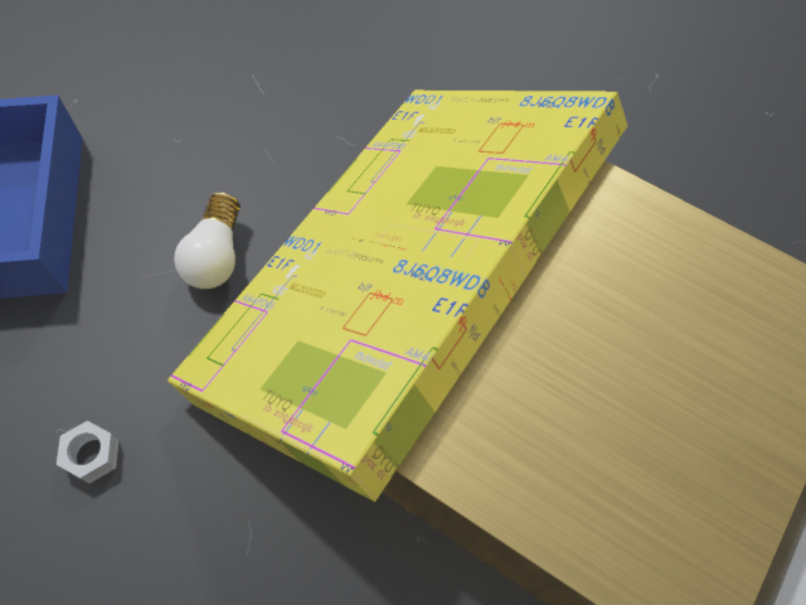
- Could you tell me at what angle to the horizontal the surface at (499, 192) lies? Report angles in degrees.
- 32°
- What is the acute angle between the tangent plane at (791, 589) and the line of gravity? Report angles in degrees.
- 90°
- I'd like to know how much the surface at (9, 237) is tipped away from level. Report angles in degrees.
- 0°
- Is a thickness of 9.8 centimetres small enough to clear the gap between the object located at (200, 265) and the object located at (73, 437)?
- no
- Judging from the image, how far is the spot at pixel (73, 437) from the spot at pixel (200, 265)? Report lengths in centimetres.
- 6.9 centimetres
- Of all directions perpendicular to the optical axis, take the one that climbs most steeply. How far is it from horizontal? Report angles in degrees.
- 26°
